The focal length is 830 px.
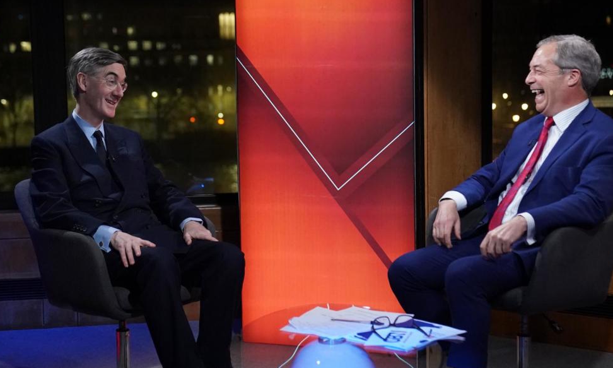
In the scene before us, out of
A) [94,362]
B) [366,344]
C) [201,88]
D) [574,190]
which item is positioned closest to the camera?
[366,344]

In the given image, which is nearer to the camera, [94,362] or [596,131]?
[596,131]

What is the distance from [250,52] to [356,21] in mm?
530

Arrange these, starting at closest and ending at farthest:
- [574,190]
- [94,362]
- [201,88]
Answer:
[574,190]
[94,362]
[201,88]

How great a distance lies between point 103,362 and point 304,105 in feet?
5.07

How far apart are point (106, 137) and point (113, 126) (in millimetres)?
107

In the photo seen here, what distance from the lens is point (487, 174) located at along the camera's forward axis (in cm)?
345

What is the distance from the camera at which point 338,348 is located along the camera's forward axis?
233 cm

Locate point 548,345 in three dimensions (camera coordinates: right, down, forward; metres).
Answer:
(1.20, 0.80, 4.17)

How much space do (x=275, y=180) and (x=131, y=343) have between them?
1125 mm

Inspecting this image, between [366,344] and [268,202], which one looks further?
[268,202]

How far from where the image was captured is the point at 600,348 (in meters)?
4.04

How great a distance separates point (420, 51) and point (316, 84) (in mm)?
512

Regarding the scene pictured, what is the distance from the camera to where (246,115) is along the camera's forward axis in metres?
4.04

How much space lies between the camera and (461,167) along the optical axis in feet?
13.8

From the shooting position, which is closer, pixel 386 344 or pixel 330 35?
pixel 386 344

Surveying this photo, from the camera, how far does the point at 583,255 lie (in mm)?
2950

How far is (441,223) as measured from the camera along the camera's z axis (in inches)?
129

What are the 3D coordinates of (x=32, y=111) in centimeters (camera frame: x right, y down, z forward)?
(-157, -42, 474)

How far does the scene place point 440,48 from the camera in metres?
4.14

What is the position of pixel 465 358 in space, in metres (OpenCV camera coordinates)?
(0.54, 0.59, 2.85)

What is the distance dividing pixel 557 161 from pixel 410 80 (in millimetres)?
993

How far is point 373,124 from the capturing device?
12.9 feet
